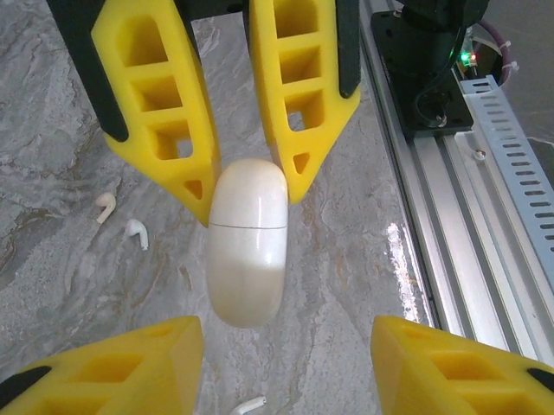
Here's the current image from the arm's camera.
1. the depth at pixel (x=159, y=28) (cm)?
Roughly 7.8 cm.
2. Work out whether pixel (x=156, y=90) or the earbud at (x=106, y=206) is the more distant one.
That's the earbud at (x=106, y=206).
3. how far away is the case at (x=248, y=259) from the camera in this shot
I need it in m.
Its depth is about 0.079 m.
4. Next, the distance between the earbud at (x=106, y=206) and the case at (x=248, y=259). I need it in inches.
Approximately 11.6 in.
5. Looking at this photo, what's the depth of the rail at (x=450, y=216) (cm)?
That's 30.4 cm.
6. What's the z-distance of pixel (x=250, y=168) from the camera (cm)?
Roughly 8.9 cm from the viewpoint.
